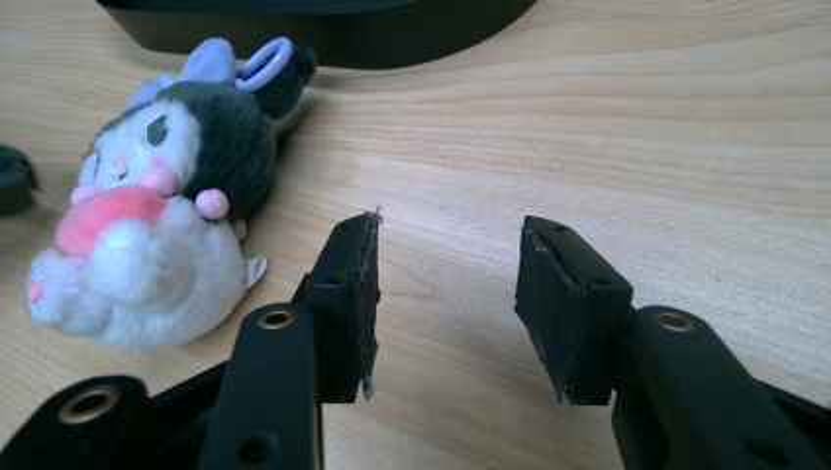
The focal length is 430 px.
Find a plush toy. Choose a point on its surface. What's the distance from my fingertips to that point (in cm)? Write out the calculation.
Where the fingertips would meet: pixel (448, 259), depth ≈ 11.2 cm
Plush toy: pixel (136, 281), depth ≈ 11.2 cm
Forward = object depth - fingertip depth = 11.2 - 11.2 = 0.0 cm
Right of the fingertips ≈ -8.2 cm
Down from the fingertips ≈ 0.6 cm
Total distance = √(forward² + right² + down²) = √(0.0² + (-8.2)² + 0.6²) = 8.2 cm
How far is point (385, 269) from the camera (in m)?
0.148
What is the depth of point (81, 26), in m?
0.309
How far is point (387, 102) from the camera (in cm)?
18.7
